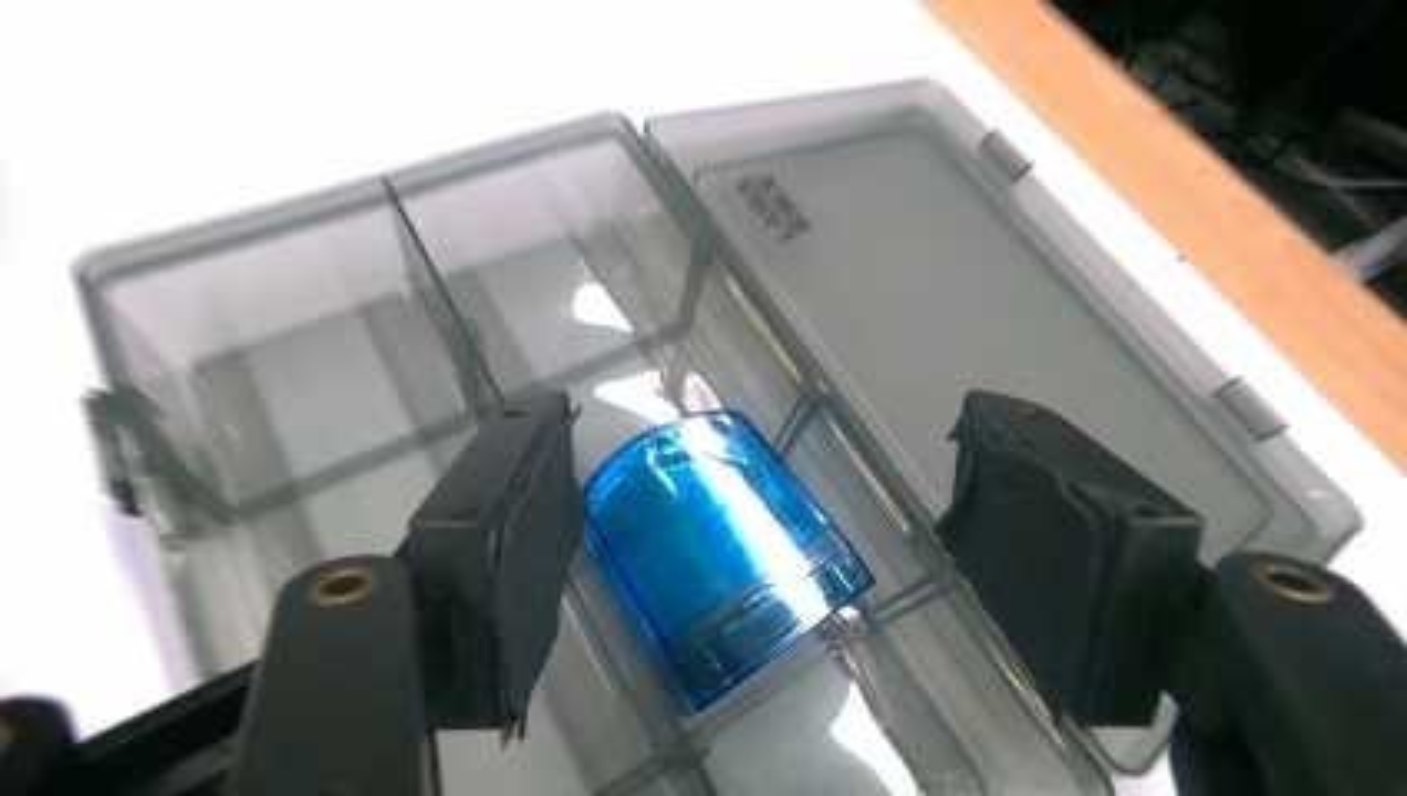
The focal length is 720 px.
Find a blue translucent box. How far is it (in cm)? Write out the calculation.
Location: (731, 565)
Edge pixels: (630, 442), (782, 647)
Span in the image = √((782 − 630)² + (647 − 442)²) = 255 px
True span ≈ 5.7 cm
Depth = focal length × true span / span in the image = 720 × 5.7 / 255 = 16.1 cm
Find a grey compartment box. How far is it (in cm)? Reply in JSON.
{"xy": [814, 263], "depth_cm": 23.5}
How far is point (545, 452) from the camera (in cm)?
8.4
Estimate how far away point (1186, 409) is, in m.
0.230
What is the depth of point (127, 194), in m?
0.207
